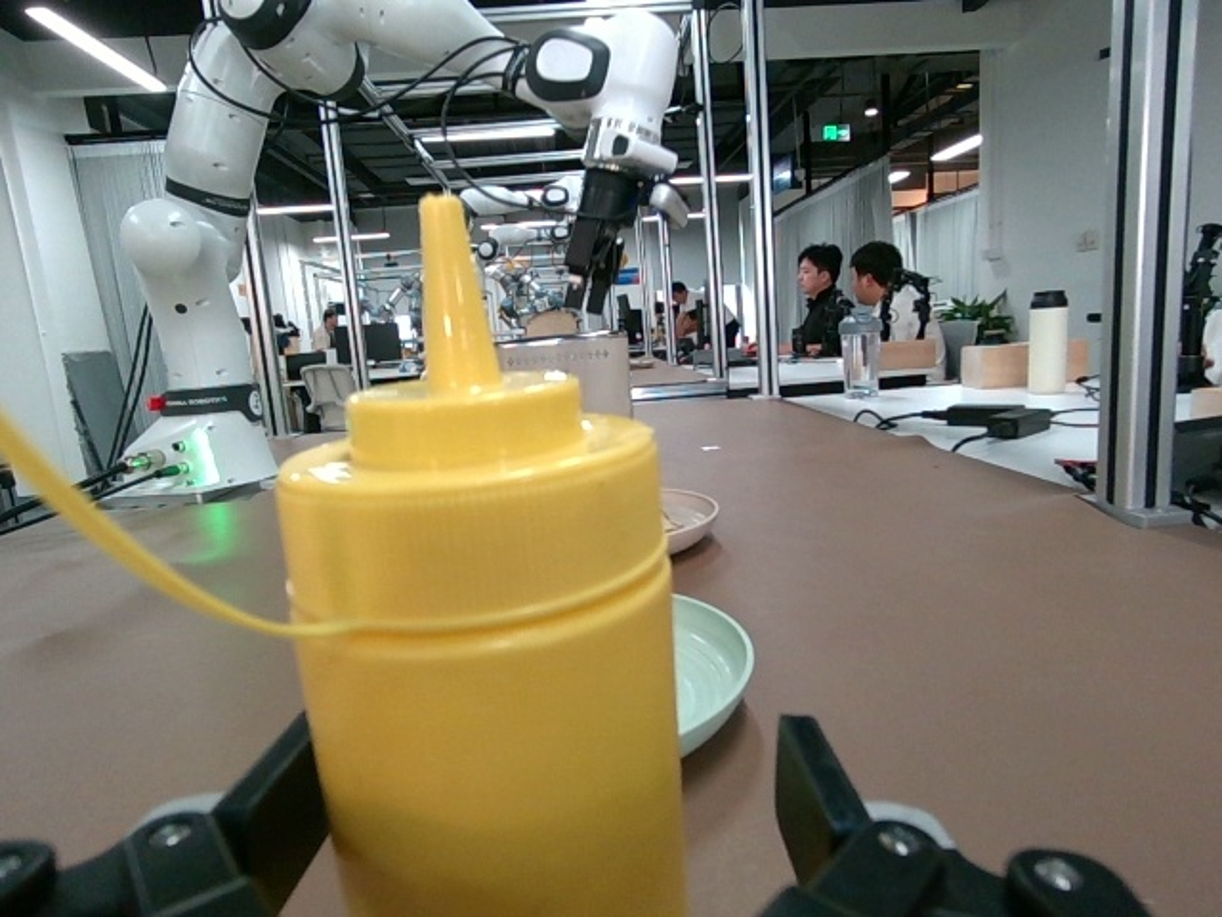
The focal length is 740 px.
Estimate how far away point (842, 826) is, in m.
0.112
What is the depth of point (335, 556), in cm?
9.8
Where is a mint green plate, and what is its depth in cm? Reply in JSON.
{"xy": [716, 671], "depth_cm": 36.3}
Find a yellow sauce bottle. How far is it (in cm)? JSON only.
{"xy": [478, 671], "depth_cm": 9.7}
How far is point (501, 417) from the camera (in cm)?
9.9
